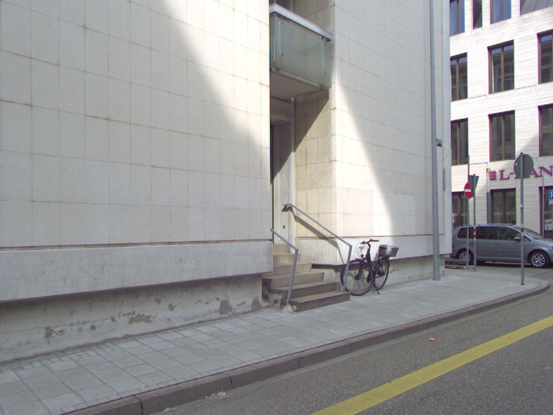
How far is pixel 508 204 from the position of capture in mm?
30475

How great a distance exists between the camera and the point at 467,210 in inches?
1176

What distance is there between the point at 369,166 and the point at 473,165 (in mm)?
19027

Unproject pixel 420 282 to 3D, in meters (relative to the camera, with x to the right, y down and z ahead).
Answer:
(3.44, 1.75, 11.19)

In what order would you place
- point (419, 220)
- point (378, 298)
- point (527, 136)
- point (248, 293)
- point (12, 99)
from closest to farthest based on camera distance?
point (12, 99)
point (248, 293)
point (378, 298)
point (419, 220)
point (527, 136)

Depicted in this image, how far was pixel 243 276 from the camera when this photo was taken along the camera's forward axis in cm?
733

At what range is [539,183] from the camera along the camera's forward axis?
2460 cm

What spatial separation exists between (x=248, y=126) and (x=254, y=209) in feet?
4.26

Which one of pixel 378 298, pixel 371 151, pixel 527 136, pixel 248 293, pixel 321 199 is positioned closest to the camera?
pixel 248 293

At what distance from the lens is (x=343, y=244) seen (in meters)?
9.26

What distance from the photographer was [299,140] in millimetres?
9875

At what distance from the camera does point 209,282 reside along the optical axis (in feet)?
22.3

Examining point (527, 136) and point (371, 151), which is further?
point (527, 136)

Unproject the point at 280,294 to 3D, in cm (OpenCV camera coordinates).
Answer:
(6, 144, 783)

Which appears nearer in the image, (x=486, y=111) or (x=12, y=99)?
(x=12, y=99)

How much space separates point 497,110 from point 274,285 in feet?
75.3

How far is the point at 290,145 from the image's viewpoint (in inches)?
392

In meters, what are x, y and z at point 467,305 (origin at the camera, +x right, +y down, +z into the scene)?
(3.50, 1.75, 8.61)

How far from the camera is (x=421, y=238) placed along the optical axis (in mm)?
11916

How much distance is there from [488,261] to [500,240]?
1.73 m

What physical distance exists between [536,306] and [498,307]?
72 cm

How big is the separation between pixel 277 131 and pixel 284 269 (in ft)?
10.3
